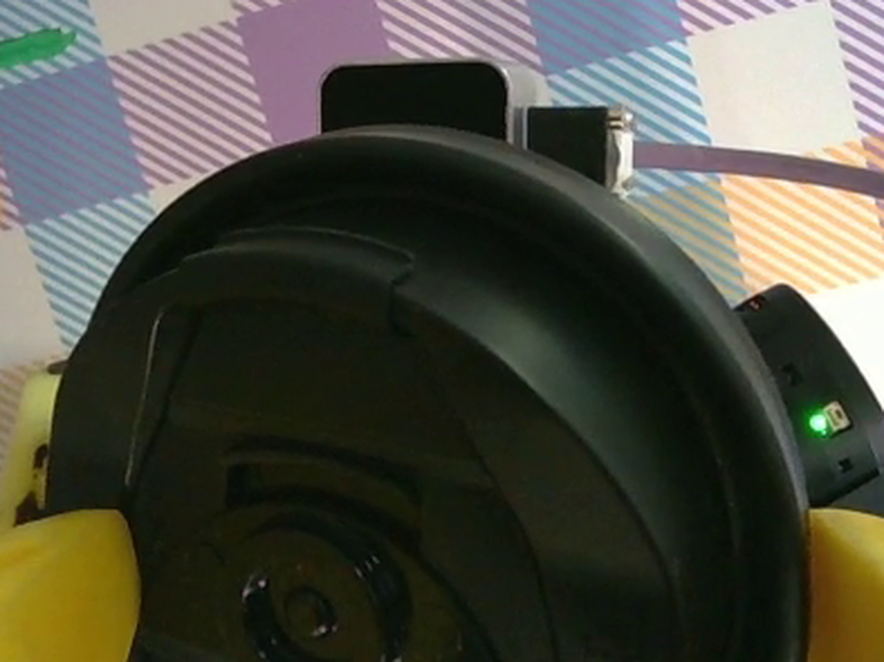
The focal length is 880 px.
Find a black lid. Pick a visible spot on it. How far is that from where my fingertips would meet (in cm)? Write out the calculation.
Where the fingertips would meet: pixel (459, 558), depth ~ 9.3 cm
Black lid: pixel (436, 436), depth ~ 8.4 cm
Forward = object depth - fingertip depth = 8.4 - 9.3 = -0.9 cm
Right of the fingertips ~ -0.2 cm
Down from the fingertips ~ -1.5 cm
Total distance = sqrt(forward**2 + right**2 + down**2) = sqrt((-0.9)**2 + (-0.2)**2 + (-1.5)**2) = 1.8 cm
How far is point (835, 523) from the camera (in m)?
0.085
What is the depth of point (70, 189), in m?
0.567
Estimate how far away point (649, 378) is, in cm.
8.7
